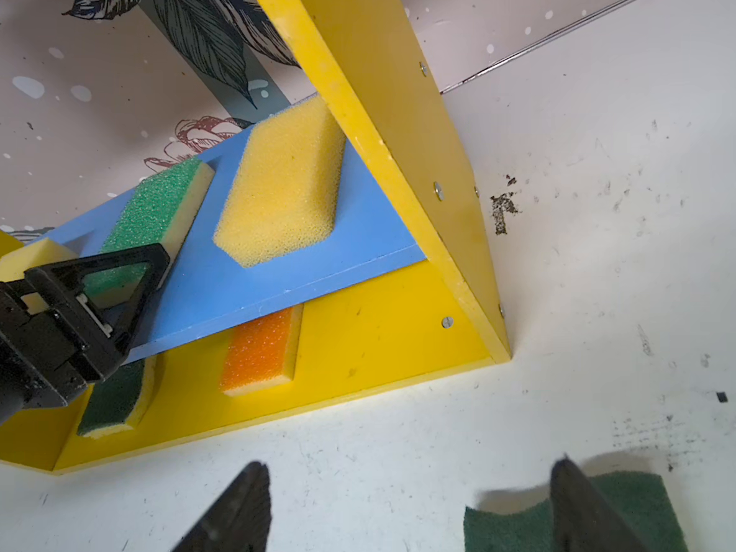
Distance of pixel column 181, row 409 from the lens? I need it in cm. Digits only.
44.4
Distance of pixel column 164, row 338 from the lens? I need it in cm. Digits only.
28.2
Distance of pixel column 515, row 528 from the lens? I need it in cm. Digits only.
23.4
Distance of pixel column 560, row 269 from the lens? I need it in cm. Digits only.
31.8
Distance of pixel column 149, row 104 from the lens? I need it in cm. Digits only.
59.8
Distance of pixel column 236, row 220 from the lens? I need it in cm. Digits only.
25.5
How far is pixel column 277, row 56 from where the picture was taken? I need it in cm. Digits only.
54.4
